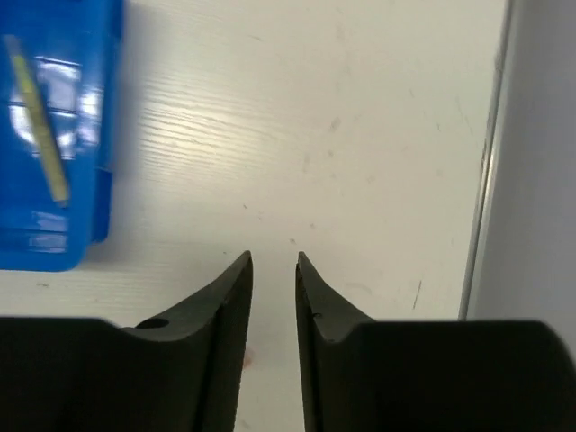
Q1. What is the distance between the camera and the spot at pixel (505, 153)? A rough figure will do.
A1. ~372 millimetres

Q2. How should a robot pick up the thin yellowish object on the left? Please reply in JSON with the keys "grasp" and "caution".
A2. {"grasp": "pinch it gently across its narrow width, near the middle", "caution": "avoid bumping the nearby raised wall"}

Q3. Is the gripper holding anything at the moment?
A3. No, the gripper doesn't appear to be holding anything, as there is a gap between its two dark fingertips.

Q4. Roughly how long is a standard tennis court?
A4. A standard tennis court is about 23.77 metres (78 feet) long.

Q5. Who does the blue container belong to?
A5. Can't tell from the photo.

